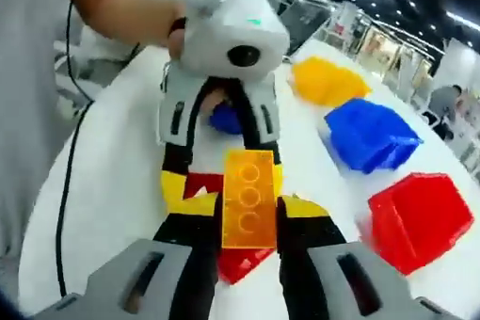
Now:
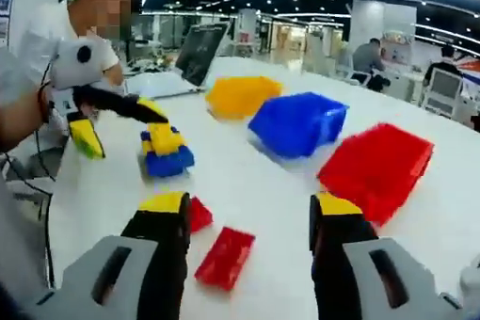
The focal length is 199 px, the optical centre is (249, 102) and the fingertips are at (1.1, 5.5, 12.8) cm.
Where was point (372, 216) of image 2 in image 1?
[400, 264]
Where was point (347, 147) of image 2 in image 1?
[410, 182]
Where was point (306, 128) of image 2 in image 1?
[377, 144]
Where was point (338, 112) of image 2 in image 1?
[412, 142]
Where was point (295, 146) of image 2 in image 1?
[359, 157]
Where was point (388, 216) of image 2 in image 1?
[413, 269]
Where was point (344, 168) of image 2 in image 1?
[397, 202]
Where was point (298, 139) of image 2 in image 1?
[365, 152]
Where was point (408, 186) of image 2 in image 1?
[441, 250]
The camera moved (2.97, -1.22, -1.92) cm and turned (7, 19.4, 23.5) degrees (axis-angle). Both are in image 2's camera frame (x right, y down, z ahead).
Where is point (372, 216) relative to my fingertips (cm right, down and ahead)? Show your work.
Same point in image 1: (400, 264)
Lens distortion: too large to triangulate
Estimated depth ≈ 15.7 cm
Right of the camera ≈ 13.3 cm
Down from the camera ≈ 12.4 cm
From the fingertips = (right, down, depth) - fingertips = (13.3, 12.4, 15.7) - (1.1, 5.5, 12.8) = (12.2, 6.9, 2.9) cm
Would closing now pinch that exact spot? no
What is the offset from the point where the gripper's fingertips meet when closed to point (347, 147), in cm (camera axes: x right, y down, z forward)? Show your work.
Same point in image 1: (410, 182)
Lens distortion: too large to triangulate
Estimated depth ≈ 22.9 cm
Right of the camera ≈ 12.7 cm
Down from the camera ≈ 5.8 cm
From the fingertips = (right, down, depth) - fingertips = (12.7, 5.8, 22.9) - (1.1, 5.5, 12.8) = (11.6, 0.3, 10.1) cm
Would closing now pinch that exact spot? no
